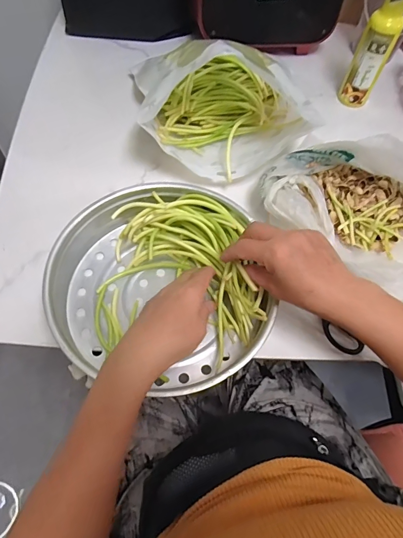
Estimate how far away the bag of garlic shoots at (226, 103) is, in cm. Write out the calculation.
Opposite edges: (174, 49), (265, 164)
True span ≈ 21.3 cm
Span in the image = √((265 − 174)² + (164 − 49)²) = 147 px
Focal length ≈ 360 px
Depth = focal length × true span ÷ span in the image = 360 × 21.3 ÷ 147 = 52.2 cm
